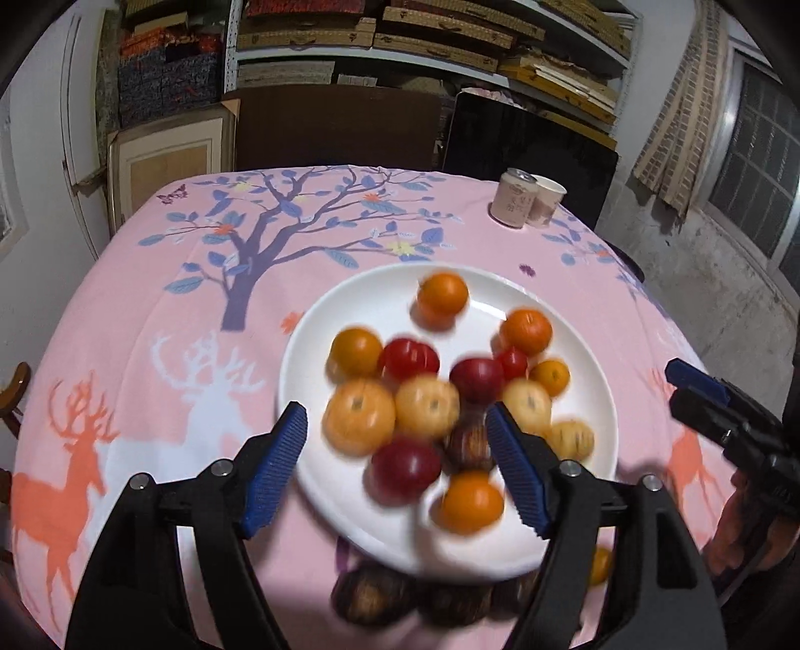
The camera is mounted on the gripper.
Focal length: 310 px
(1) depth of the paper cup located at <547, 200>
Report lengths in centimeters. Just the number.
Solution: 45.6
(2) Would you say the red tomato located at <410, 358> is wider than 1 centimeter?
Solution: Yes
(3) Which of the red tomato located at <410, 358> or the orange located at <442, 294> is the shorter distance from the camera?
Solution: red tomato
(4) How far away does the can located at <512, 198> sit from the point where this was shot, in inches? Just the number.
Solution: 17.3
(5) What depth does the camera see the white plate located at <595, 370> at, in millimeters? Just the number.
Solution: 230
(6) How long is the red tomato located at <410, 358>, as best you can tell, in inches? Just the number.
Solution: 1.5
